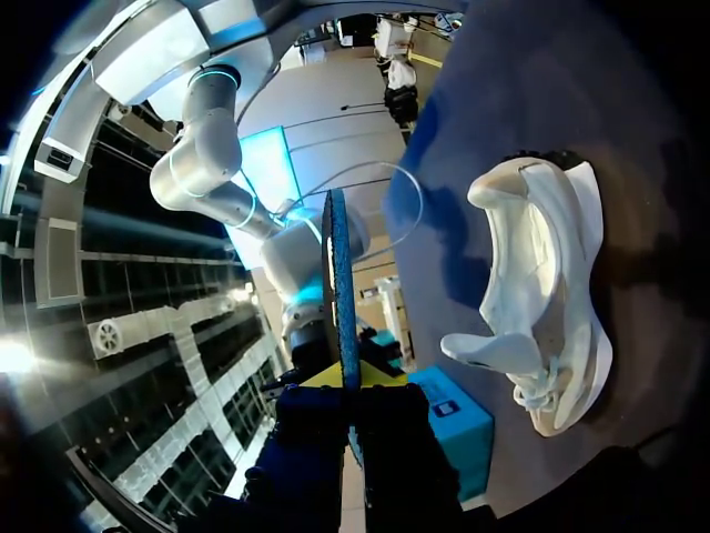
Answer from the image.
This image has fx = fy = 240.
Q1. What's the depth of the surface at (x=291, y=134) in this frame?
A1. 6.7 ft

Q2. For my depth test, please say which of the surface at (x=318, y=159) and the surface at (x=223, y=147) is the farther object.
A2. the surface at (x=318, y=159)

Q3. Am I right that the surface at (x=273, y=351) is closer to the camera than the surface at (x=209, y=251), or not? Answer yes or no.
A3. no

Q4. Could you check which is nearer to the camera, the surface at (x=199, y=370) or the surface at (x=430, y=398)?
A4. the surface at (x=430, y=398)

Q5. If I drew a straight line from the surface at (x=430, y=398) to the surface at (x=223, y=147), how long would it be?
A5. 2.3 ft

